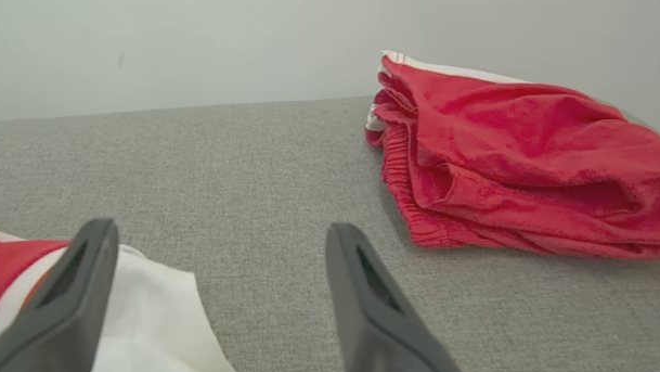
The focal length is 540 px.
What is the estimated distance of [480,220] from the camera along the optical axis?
0.260 m

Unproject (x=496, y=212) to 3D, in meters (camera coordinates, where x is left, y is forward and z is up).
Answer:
(-0.074, 0.261, -0.012)

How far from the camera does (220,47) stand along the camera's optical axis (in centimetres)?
58.4

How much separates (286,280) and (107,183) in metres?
0.133

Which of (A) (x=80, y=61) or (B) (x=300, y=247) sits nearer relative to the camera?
(B) (x=300, y=247)

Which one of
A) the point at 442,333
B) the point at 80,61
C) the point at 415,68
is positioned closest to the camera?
the point at 442,333

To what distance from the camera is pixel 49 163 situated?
0.325 metres

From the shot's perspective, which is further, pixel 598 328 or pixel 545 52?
pixel 545 52

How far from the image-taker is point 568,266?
0.902 feet

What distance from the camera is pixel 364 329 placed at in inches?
3.47

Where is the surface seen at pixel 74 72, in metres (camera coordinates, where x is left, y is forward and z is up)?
(0.289, 0.564, 0.129)

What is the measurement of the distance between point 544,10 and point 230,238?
0.520 metres

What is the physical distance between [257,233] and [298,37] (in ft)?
1.231

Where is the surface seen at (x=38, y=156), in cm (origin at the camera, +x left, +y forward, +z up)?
(19.6, 33.4, 1.9)

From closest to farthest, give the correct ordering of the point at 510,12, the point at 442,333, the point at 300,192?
the point at 442,333 → the point at 300,192 → the point at 510,12

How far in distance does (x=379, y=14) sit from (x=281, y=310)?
447 mm

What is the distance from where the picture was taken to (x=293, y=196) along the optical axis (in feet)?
1.000

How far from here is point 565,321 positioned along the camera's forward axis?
24.6cm

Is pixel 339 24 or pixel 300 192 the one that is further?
pixel 339 24

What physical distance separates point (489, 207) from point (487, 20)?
43.4 centimetres

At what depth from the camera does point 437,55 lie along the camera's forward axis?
0.641 m

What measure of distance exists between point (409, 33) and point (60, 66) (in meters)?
0.397

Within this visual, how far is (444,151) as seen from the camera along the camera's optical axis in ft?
0.864
